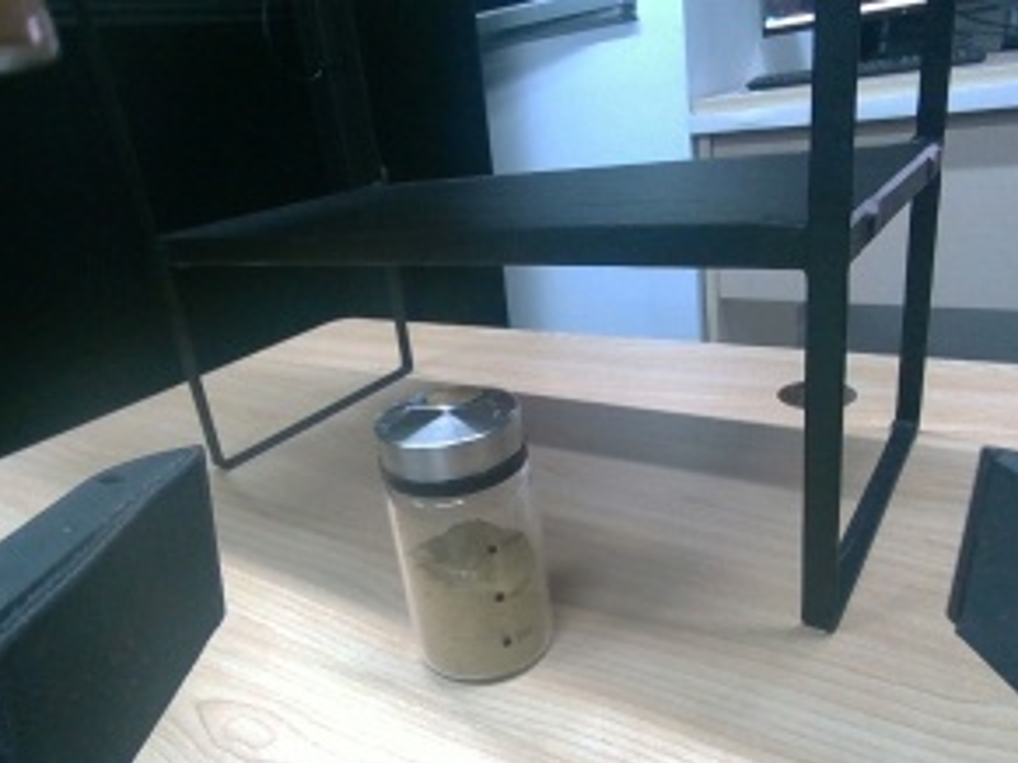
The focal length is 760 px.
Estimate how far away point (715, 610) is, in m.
0.414
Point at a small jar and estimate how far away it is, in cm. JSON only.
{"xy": [453, 446], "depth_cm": 34.5}
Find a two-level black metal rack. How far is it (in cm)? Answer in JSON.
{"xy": [781, 211], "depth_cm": 34.6}
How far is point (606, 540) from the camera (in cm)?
49.1
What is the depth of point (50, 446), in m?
0.782
